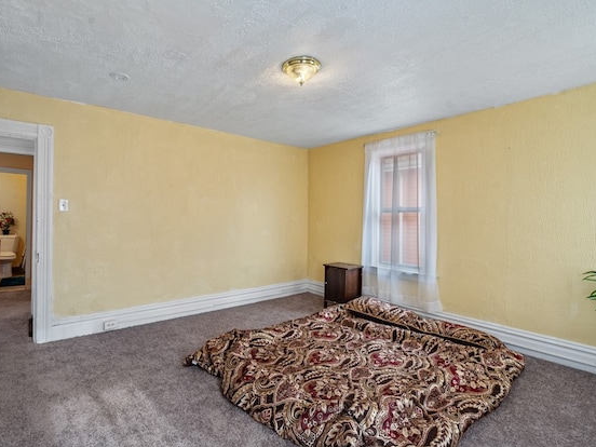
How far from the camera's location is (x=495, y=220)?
11.2 ft

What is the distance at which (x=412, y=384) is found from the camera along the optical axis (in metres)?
2.18

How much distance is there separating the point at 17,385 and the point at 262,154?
3694mm

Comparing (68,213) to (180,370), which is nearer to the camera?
(180,370)

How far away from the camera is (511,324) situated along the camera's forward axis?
3.30 meters

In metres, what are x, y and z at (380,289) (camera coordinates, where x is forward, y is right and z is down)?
(4.36, 1.06, 0.85)

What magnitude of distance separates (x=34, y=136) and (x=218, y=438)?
10.4ft

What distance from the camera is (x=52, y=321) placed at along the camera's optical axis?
3.18 metres

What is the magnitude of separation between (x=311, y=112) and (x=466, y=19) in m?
1.85

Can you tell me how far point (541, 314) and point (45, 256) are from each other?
466 centimetres

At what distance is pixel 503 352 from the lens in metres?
2.73

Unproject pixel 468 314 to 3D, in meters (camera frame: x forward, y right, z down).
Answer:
(3.60, 1.79, 0.96)

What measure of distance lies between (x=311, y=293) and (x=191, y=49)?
13.2 ft

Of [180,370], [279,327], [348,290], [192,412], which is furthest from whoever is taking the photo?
[348,290]

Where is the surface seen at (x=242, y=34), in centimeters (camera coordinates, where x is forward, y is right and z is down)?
(208, -35, -119)

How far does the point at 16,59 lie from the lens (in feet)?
7.86

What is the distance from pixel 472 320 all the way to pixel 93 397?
3464 millimetres

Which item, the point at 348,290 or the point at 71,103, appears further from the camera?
the point at 348,290

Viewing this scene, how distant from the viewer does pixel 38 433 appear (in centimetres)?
181

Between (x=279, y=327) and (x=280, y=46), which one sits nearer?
(x=280, y=46)

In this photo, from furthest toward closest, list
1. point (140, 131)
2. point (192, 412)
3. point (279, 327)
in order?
point (140, 131) → point (279, 327) → point (192, 412)

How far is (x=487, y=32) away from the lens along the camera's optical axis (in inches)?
82.1

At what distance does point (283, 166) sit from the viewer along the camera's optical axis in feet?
17.0
